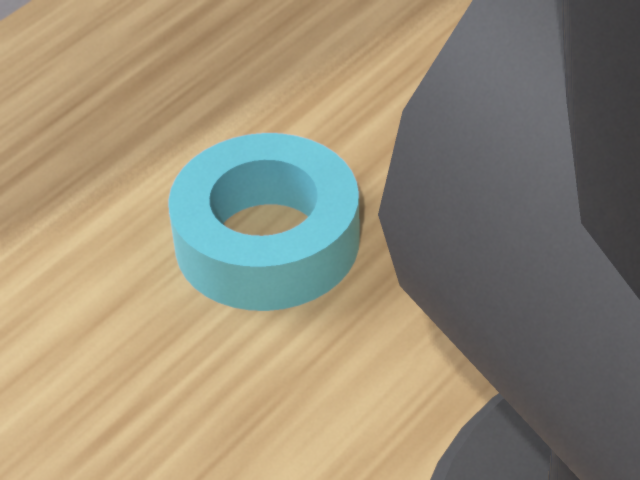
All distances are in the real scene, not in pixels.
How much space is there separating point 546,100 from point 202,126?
258 millimetres

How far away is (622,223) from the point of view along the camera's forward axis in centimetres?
21.8

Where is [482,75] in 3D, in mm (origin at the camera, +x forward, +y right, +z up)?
(252, 28, 28)

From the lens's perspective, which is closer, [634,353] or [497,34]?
[634,353]

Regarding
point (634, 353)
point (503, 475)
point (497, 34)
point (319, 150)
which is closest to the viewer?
point (634, 353)

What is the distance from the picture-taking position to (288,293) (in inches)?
16.84

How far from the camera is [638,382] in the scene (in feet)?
0.75

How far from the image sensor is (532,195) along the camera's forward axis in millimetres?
242

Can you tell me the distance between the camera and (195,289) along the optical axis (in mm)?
439

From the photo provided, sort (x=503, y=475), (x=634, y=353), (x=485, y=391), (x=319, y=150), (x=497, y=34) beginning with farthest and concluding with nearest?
(x=319, y=150)
(x=485, y=391)
(x=503, y=475)
(x=497, y=34)
(x=634, y=353)

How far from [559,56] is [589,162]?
29 millimetres

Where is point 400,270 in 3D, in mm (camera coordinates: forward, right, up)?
(287, 16, -6)

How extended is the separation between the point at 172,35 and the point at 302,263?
13.7 centimetres

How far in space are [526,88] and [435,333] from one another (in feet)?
0.61

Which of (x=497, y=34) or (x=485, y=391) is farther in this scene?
(x=485, y=391)

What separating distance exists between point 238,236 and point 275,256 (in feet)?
0.04

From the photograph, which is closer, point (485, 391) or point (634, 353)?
point (634, 353)

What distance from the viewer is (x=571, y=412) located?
0.24m

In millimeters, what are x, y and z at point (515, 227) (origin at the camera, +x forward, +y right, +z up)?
(244, 32, 2)

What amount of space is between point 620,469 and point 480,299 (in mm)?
39

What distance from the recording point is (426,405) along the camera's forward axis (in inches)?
15.98

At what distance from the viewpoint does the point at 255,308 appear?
431 millimetres

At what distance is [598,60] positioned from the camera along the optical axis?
199 millimetres
